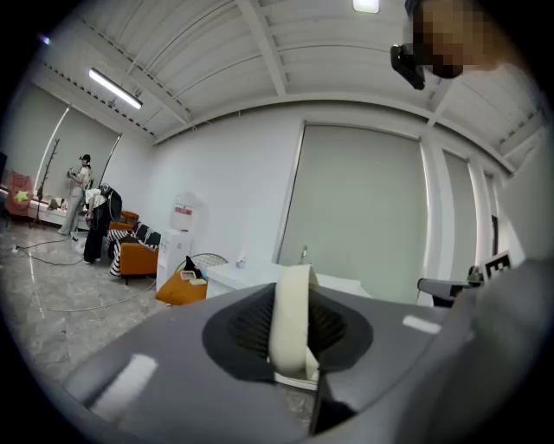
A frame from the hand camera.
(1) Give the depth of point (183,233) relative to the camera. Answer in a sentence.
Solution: It's about 129.9 centimeters away.
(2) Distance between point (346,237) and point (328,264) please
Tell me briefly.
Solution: Close to 30.7 centimeters.
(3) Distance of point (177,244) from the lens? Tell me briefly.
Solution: Approximately 120.3 centimeters.
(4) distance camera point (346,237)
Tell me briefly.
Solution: Close to 112.2 centimeters.
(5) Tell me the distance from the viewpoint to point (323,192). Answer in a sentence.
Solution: That's 125.7 centimeters.
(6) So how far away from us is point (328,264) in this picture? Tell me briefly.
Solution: 112.2 centimeters from the camera.
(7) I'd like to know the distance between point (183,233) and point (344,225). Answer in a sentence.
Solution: I'd say 171.2 centimeters.
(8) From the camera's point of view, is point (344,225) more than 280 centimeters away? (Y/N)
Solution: N
